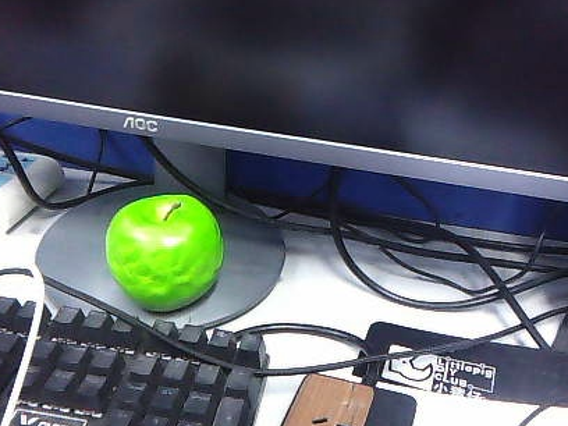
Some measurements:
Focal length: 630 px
> Does hugging the right side of the frame give more or less clearance from the keyboard @ (120, 419) than hugging the left side?
more
> Say someone nudges the green apple straight toward the middle of the picture. Would it slide right or left?
right
